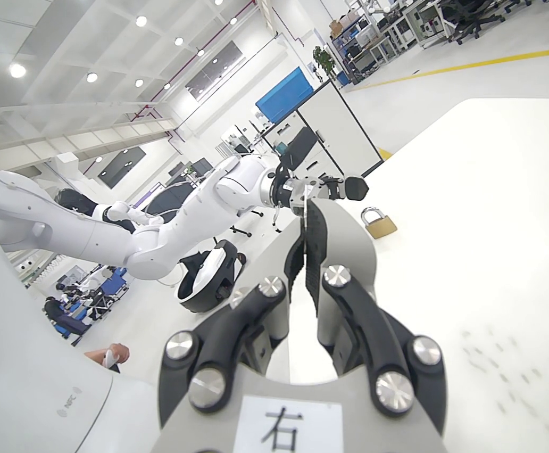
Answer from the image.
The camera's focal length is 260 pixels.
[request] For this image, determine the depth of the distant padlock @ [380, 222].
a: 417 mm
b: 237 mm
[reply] a
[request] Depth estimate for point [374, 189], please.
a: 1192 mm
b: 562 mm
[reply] b
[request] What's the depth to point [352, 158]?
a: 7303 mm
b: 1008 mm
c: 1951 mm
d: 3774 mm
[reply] c
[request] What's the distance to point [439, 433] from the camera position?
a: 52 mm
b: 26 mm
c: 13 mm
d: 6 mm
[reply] a
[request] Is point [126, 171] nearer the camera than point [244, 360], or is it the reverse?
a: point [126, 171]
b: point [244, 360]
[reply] b
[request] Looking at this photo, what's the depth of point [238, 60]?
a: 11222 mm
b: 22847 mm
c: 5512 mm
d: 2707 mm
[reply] c
